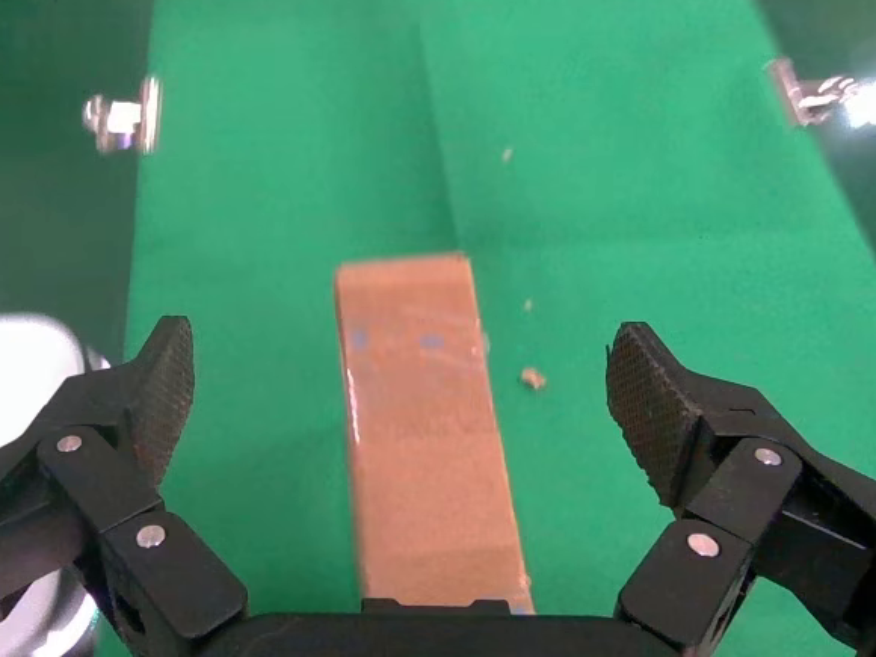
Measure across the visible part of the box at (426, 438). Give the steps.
True size ~ 5.1 cm
Endpoints: (348, 446), (498, 432)
Size in the image = sqrt((498 - 348)**2 + (446 - 432)**2) = 151 px
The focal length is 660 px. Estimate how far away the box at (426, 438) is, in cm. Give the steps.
Distance = focal length * true size / size in the image = 660 * 5.1 / 151 = 22.3 cm
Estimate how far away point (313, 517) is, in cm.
44.4
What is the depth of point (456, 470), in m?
0.22
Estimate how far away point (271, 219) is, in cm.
54.2
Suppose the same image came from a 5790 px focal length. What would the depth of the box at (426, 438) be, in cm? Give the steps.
Distance = focal length * true size / size in the image = 5790 * 5.1 / 151 = 195.6 cm
